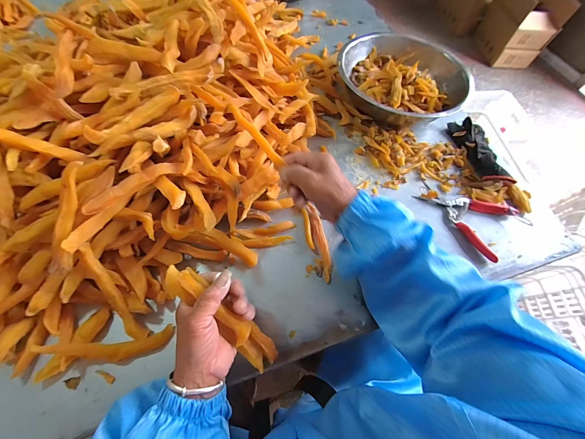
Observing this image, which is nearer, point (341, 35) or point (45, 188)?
point (45, 188)

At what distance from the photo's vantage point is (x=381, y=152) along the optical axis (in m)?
0.535

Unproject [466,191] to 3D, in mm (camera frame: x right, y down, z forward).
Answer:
(356, -58, 519)

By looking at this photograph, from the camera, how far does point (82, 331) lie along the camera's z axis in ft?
1.171

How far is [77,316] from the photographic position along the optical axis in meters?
0.379

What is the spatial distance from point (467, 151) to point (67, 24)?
0.754 meters

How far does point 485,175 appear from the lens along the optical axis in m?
0.515

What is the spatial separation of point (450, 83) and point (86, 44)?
2.324 feet

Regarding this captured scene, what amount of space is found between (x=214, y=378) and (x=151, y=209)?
253 millimetres

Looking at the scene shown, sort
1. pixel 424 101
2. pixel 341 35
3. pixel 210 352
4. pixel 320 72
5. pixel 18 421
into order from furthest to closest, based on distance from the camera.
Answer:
pixel 341 35, pixel 320 72, pixel 424 101, pixel 18 421, pixel 210 352

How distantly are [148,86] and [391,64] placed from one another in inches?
18.84

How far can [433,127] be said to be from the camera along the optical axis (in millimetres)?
611

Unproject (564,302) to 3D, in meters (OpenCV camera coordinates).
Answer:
(0.742, 0.227, 0.691)

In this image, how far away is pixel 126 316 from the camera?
14.10 inches

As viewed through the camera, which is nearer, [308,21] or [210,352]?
[210,352]

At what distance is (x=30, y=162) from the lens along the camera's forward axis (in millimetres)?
327

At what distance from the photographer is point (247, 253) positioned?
1.332 ft

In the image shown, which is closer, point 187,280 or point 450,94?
point 187,280

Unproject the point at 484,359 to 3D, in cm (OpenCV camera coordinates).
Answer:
(18.1, 13.2, 23.9)

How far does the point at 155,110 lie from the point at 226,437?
1.392 feet

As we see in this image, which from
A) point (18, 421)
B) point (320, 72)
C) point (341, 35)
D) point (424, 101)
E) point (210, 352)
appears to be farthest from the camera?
point (341, 35)

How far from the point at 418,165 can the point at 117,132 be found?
54.7 centimetres

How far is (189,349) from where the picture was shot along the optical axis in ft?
0.904
